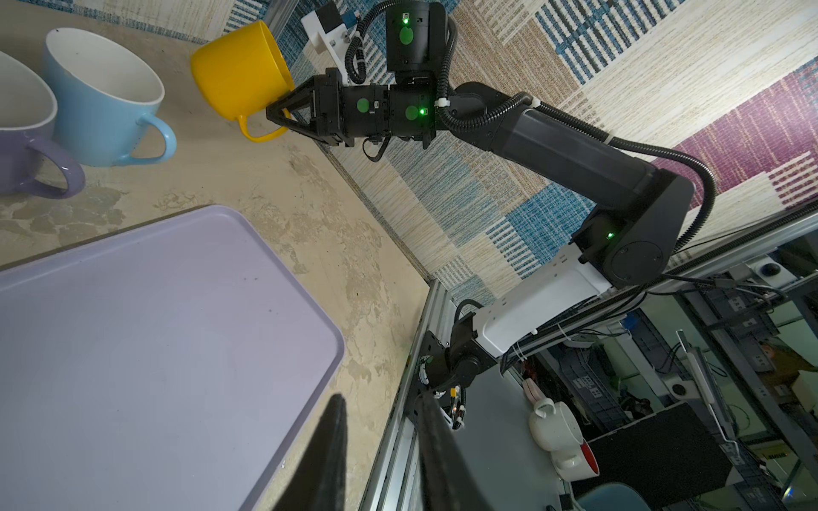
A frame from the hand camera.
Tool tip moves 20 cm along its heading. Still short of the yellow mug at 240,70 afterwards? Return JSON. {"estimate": true}
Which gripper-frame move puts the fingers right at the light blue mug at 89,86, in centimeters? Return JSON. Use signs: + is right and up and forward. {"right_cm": -26.3, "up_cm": 9.3, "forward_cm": 22.5}
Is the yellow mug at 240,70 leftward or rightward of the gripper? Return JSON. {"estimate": "left"}
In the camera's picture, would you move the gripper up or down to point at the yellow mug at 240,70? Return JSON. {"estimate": "up"}
